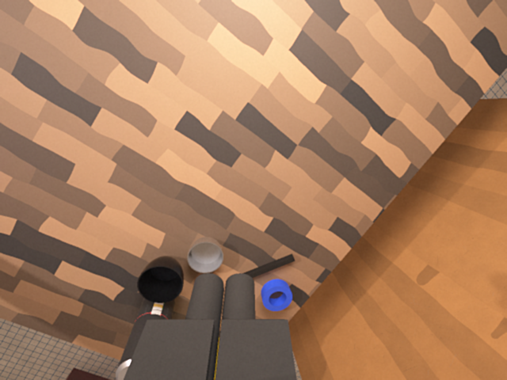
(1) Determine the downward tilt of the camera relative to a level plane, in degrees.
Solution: 71 deg
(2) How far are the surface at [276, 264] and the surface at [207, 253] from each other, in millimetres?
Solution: 119 millimeters
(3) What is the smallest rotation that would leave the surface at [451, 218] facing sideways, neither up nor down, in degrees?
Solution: 0 deg
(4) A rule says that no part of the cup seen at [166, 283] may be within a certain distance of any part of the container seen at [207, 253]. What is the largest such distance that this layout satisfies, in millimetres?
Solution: 12 millimeters
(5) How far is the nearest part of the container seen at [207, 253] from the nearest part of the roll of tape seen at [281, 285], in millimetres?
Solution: 100 millimeters
